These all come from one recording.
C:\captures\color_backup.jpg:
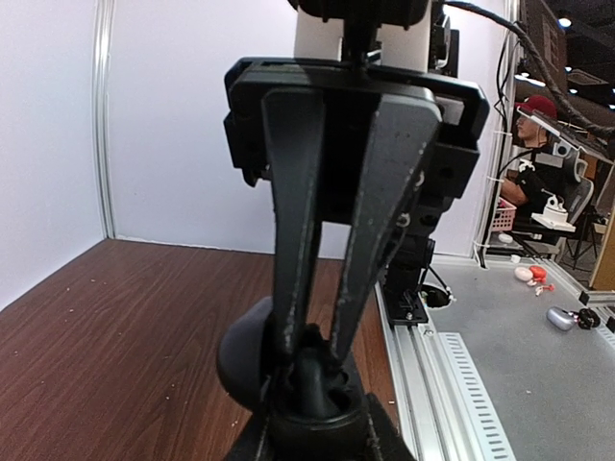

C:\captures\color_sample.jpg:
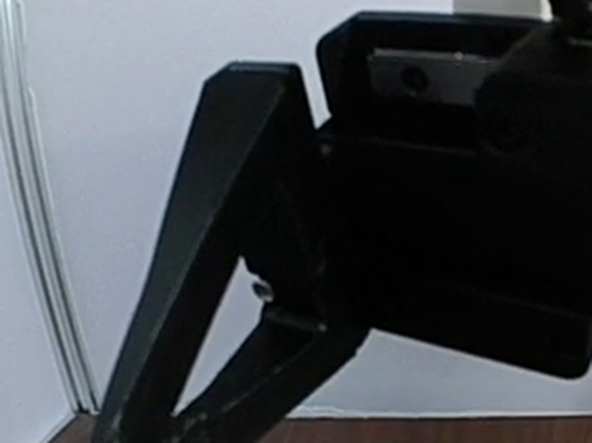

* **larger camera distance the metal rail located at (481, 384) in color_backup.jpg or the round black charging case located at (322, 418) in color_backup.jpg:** metal rail
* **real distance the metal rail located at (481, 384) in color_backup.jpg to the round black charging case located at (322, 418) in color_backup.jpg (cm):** 41.6
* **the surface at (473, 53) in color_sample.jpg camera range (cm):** 12.2
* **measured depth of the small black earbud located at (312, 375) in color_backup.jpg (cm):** 6.9
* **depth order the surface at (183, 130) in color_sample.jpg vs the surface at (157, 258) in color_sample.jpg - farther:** surface at (183, 130) in color_sample.jpg
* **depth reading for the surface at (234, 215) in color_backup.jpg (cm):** 77.8
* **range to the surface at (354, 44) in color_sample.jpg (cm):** 13.6
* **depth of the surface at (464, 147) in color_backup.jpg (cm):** 11.9
